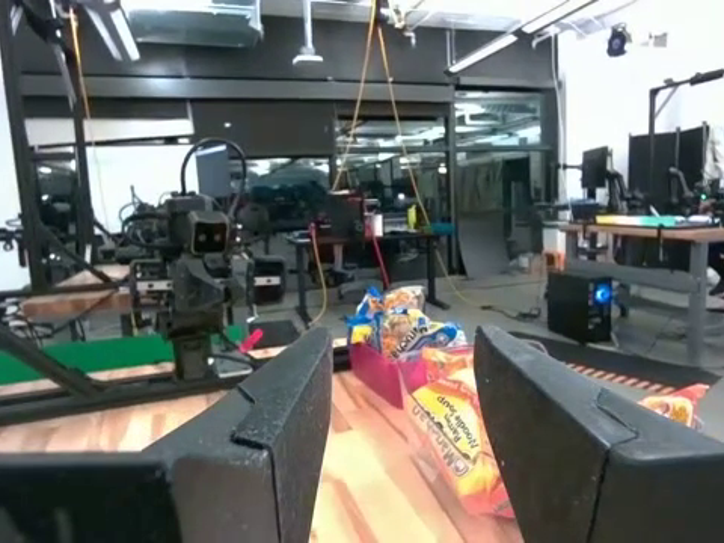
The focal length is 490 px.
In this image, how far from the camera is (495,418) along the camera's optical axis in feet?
0.30

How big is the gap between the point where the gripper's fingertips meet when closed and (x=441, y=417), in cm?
39.0

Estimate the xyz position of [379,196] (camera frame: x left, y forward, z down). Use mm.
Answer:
(-185, 5205, -788)

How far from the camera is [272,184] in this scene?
15.950 feet

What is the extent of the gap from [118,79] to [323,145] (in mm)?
1949

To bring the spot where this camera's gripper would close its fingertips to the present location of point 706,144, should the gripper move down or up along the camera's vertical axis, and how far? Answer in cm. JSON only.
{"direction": "up", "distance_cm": 97.9}

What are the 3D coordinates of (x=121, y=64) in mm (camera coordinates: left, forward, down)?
(2161, 4413, -1865)

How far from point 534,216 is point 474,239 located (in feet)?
2.68

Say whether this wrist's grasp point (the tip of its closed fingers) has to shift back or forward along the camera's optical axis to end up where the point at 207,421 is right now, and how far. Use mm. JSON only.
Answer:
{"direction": "back", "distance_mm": 43}

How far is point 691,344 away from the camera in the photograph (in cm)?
293.2

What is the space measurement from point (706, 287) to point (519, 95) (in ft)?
11.75

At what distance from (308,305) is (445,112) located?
2.65 m

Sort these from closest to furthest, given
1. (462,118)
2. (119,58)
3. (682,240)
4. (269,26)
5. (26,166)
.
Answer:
(26,166) → (682,240) → (119,58) → (269,26) → (462,118)

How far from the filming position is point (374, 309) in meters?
0.74

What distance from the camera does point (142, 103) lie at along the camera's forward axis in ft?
14.75

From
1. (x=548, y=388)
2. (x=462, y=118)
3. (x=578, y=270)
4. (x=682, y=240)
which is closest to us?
(x=548, y=388)

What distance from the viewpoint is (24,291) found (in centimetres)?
170.2

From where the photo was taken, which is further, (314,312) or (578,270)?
(314,312)

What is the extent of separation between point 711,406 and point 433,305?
8.440 ft

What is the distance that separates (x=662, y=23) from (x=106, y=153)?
525.7 cm

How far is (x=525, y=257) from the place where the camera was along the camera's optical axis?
233.61 inches

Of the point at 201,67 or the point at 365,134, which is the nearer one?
the point at 201,67

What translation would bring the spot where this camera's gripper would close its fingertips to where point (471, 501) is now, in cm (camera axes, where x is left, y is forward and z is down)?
(-8.2, 30.9, 17.8)

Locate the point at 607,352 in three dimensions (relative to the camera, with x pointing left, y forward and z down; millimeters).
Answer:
(-1641, 3260, 540)

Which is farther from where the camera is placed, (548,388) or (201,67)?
(201,67)

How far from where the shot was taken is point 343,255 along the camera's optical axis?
4.57 meters

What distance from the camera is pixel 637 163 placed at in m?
4.00
